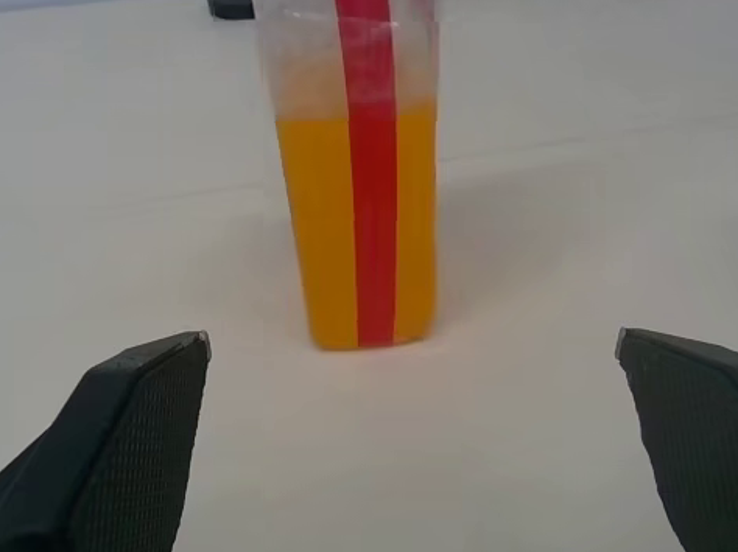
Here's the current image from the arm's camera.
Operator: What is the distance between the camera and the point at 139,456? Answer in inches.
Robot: 3 inches.
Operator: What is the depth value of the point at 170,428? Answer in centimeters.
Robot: 8 centimeters.
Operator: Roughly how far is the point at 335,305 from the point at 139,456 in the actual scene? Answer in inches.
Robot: 4 inches.
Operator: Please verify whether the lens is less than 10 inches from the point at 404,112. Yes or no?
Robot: Yes.
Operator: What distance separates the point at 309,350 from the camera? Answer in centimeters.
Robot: 19 centimeters.
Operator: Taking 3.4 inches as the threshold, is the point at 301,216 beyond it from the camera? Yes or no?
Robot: Yes.
